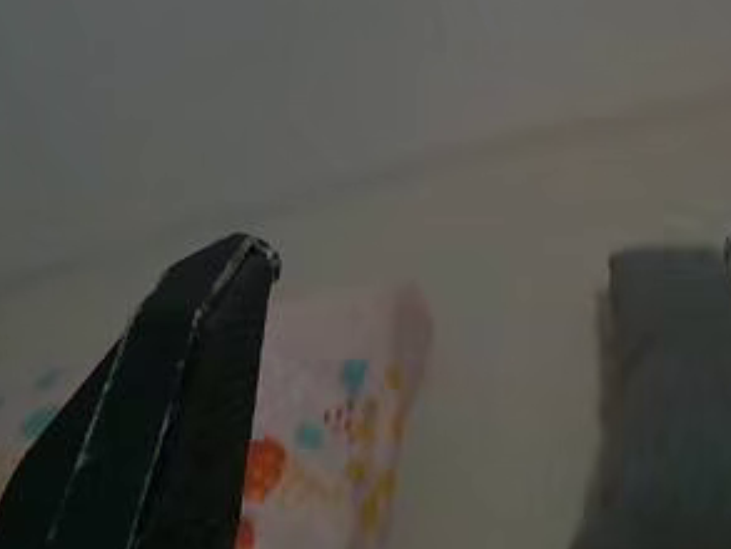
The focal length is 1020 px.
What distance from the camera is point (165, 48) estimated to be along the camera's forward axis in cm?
89.5

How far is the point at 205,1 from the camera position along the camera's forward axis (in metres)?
0.878

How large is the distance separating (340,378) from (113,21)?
43.2 centimetres

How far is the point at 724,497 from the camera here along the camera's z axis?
0.467m

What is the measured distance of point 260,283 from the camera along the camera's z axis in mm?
109

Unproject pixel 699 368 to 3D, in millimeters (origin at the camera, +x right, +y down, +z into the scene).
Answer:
(177, 49, 537)

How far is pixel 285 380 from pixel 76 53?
1.423 ft

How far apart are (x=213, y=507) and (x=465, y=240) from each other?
77.3 cm

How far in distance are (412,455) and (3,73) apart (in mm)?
493

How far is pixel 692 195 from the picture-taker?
0.855m

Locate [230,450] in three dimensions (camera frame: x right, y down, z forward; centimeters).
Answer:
(-1.2, 1.6, 9.7)

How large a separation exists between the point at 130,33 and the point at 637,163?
18.35 inches

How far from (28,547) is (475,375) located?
669 millimetres

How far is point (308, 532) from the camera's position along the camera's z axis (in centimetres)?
52.8

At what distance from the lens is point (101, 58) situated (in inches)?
35.06

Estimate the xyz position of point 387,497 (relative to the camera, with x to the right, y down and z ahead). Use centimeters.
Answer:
(1.4, 12.9, 61.6)

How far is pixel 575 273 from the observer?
795 mm

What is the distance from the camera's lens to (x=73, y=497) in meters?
0.075
